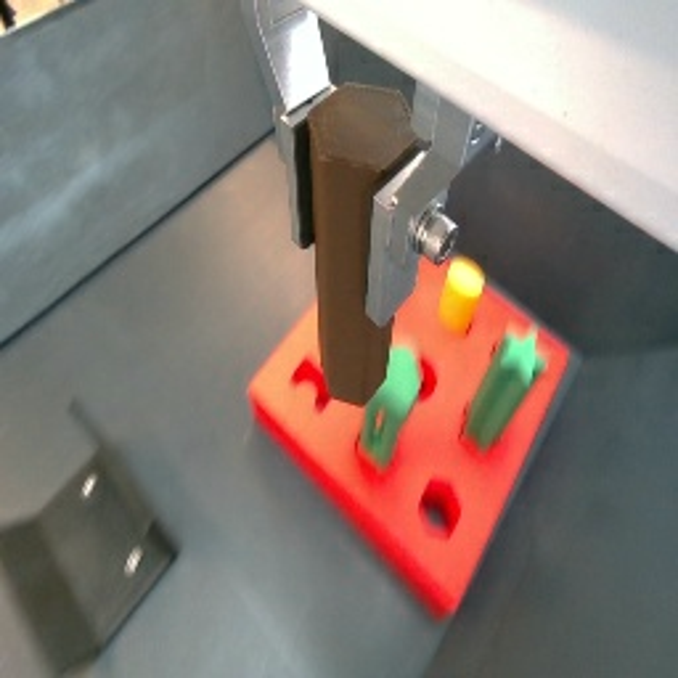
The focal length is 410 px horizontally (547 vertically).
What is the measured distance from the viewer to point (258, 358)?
1.524 feet

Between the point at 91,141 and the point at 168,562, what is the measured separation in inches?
15.30

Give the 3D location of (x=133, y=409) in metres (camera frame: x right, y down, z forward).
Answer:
(-0.210, 0.056, 0.437)

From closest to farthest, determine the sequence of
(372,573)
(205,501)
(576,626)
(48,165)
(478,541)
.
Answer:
1. (576,626)
2. (478,541)
3. (372,573)
4. (205,501)
5. (48,165)

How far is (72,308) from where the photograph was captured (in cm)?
49.1

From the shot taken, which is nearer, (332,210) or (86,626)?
(332,210)

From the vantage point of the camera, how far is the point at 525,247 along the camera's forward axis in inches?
18.39

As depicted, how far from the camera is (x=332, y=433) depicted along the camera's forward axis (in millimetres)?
375

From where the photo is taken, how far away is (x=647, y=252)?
0.387 metres

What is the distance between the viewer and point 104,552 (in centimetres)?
37.0

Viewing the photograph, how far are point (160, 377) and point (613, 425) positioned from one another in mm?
457

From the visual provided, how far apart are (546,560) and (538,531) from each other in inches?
0.97

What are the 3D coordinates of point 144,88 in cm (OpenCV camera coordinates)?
(-24.3, -24.4, 53.2)

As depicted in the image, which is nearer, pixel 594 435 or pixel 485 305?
pixel 594 435

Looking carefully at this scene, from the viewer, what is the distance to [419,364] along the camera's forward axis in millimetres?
415

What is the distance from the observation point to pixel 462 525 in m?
0.342

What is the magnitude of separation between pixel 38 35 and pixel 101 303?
23.6cm

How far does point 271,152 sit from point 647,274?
1.567 ft

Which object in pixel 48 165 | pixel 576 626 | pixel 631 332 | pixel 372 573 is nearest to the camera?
pixel 576 626

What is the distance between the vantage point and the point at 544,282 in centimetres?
46.7

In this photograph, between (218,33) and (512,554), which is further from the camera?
(218,33)

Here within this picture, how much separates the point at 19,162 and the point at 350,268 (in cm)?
50.4

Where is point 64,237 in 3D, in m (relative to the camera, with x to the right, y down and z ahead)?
(-0.321, -0.092, 0.493)
